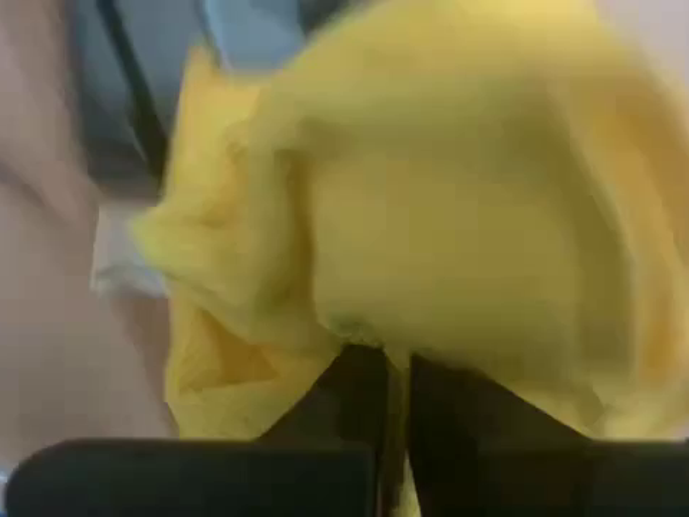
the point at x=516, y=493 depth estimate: 4.7 cm
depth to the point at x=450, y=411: 6.7 cm
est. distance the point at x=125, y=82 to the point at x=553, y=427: 12.1 cm
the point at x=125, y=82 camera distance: 11.8 cm
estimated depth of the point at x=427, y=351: 8.7 cm
